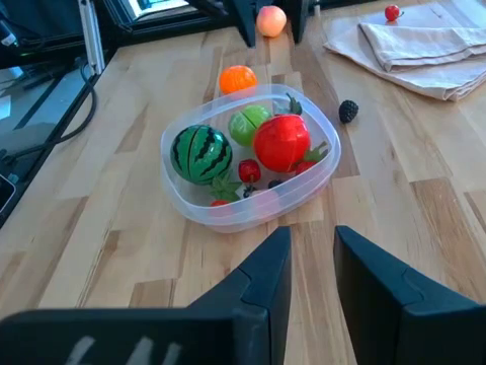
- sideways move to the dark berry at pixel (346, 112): Right: 0.059 m.
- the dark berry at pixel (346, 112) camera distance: 0.384 m.
